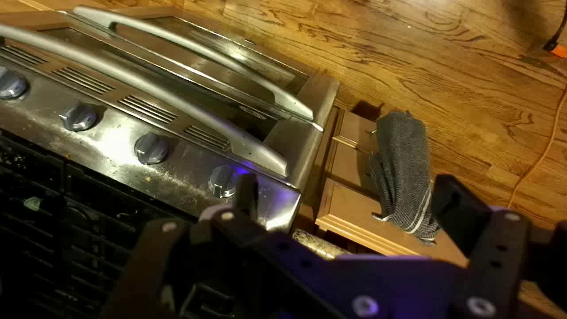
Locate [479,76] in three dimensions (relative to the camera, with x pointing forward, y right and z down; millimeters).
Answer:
(1182, 703, -306)

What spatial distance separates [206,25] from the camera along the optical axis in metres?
1.254

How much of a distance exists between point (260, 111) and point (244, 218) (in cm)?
66.2

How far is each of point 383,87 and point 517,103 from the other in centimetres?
47.7

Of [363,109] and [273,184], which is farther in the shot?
[363,109]

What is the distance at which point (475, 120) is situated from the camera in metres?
1.249

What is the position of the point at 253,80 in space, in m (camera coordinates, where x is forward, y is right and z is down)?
(0.877, -0.087, -0.217)

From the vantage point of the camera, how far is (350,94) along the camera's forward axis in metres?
1.326

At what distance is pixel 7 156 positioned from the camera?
1.804 ft

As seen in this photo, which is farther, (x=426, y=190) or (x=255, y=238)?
(x=426, y=190)

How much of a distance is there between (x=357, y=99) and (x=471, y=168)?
54.7 centimetres

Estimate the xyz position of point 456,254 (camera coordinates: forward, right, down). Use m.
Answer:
(0.595, 0.312, 0.172)

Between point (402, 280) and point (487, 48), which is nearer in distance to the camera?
point (402, 280)

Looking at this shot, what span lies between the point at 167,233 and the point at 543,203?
1.633m

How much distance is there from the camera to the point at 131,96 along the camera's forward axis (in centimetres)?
59.4

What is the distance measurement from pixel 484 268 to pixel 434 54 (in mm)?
1280

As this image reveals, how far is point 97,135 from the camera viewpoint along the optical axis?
0.515 m

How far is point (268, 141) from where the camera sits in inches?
25.59

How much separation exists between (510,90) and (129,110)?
1.257 metres

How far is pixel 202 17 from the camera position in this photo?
1.332 m

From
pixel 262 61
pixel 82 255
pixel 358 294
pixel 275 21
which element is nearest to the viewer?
pixel 358 294

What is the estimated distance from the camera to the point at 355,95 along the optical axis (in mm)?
1325

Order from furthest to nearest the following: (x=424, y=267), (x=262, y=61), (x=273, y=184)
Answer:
(x=262, y=61) > (x=273, y=184) > (x=424, y=267)
